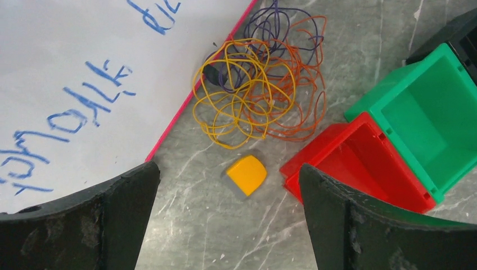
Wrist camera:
[request] How far laterally do the gripper fingers have to travel to be aligned with the whiteboard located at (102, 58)?
[reply] From here, 4.3 in left.
[request] I need the distance from the fingertips to the green bin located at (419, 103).
[reply] About 13.4 in.
[request] How much distance separates the camera from the whiteboard?
[reply] It's roughly 8.0 in from the lens.
